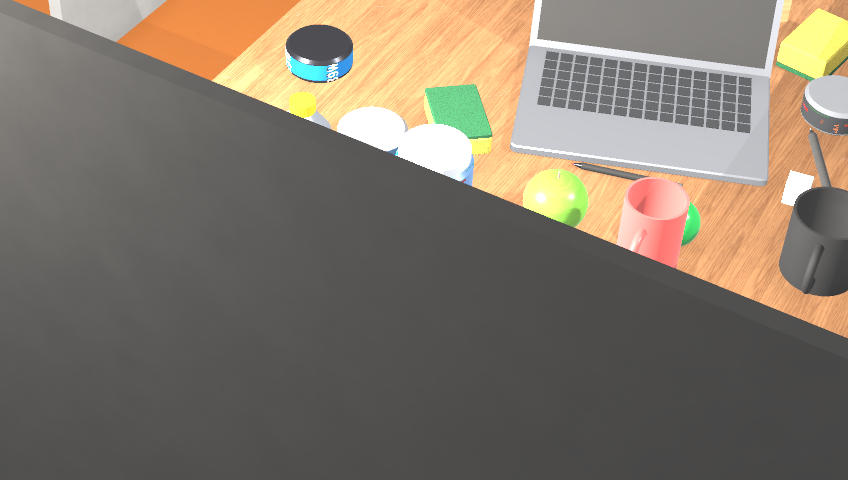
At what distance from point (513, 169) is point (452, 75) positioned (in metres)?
0.193

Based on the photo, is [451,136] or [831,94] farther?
[831,94]

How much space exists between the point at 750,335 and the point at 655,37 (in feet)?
3.128

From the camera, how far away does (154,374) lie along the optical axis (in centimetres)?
167.6

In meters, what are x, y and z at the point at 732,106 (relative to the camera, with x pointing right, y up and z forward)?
(0.385, 0.166, 2.068)

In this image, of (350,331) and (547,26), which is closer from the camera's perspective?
(350,331)

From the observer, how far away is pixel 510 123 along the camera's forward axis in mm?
2045

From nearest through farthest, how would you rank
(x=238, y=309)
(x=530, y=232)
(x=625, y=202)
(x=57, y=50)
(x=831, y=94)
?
(x=530, y=232)
(x=57, y=50)
(x=238, y=309)
(x=625, y=202)
(x=831, y=94)

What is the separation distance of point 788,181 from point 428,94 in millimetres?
444

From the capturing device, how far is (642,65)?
83.54 inches

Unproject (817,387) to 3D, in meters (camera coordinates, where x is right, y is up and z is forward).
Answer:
(0.290, -0.109, 1.224)

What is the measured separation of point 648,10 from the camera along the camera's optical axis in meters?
2.110

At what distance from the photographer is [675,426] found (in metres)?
1.328

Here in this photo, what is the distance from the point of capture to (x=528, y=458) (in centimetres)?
144.9

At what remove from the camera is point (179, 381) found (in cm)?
166.0

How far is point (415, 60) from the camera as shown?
213.0 centimetres

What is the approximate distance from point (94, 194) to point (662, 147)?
757mm
